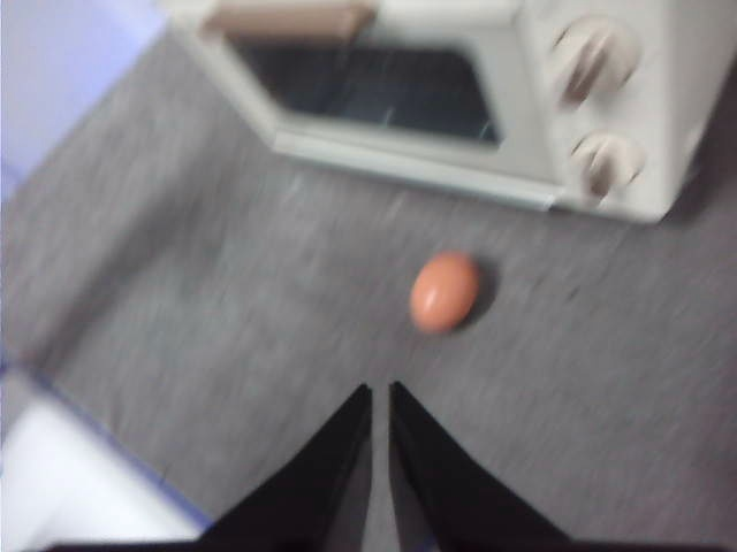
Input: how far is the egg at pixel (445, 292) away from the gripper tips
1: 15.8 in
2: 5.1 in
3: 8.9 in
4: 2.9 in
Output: 3: 8.9 in
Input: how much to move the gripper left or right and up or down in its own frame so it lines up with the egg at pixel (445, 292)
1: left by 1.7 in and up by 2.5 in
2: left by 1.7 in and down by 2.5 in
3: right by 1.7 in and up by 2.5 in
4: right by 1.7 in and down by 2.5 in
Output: 4: right by 1.7 in and down by 2.5 in
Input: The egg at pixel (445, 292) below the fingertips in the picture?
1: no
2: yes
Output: 1: no
